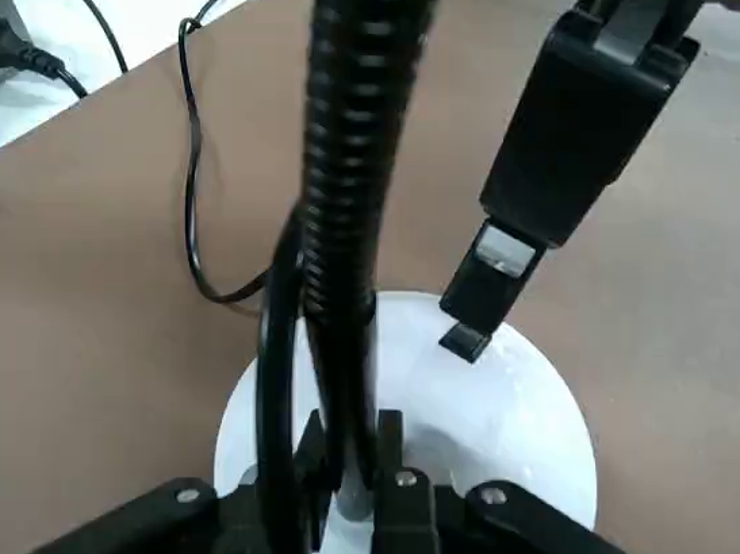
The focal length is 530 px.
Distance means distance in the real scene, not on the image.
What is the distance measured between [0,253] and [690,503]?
12.70 inches

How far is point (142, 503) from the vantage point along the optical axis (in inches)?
4.06

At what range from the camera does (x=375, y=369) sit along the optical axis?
0.099 metres

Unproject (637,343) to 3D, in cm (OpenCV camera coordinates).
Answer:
(12.4, 3.1, 23.9)

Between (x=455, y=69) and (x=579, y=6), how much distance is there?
0.291m

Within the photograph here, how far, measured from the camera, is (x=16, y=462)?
7.76 inches

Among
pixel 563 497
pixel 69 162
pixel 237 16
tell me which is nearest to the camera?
pixel 563 497

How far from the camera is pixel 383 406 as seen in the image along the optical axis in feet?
0.688

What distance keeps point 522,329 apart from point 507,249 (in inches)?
4.04

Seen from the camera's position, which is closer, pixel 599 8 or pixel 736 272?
pixel 599 8

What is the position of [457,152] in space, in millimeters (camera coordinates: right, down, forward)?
(55, -78, 323)

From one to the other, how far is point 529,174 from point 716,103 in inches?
13.47

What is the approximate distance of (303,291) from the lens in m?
0.077

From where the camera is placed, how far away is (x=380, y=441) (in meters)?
0.131

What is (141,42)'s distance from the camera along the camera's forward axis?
40.0cm

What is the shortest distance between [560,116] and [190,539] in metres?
0.113

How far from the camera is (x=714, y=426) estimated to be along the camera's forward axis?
0.701 ft

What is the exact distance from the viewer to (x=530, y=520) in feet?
0.312

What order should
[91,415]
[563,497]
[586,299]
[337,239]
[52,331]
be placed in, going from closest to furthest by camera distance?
[337,239] < [563,497] < [91,415] < [52,331] < [586,299]

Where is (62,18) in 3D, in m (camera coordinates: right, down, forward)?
(-0.241, -0.204, 0.413)

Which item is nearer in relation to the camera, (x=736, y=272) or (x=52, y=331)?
(x=52, y=331)

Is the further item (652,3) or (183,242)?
(183,242)

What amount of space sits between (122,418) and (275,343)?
0.161 metres
